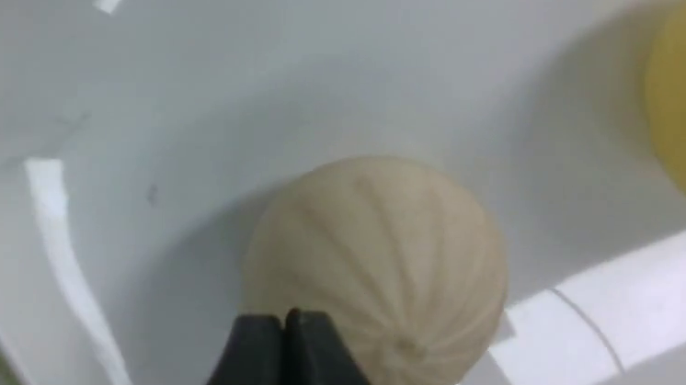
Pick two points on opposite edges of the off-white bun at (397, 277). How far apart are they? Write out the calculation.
Real size ≈ 4.9 cm
Edge pixels: (278, 195), (490, 341)
Size in pixels = √((490 - 278)² + (341 - 195)²) = 257 px
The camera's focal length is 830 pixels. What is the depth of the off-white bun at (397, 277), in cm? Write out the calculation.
Distance = focal length × real size / size in pixels = 830 × 4.9 / 257 = 15.8 cm
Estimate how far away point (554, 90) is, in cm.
18.0
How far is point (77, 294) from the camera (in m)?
0.178
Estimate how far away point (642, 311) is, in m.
0.196
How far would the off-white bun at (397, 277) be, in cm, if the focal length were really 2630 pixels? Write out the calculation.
Distance = focal length × real size / size in pixels = 2630 × 4.9 / 257 = 50.1 cm
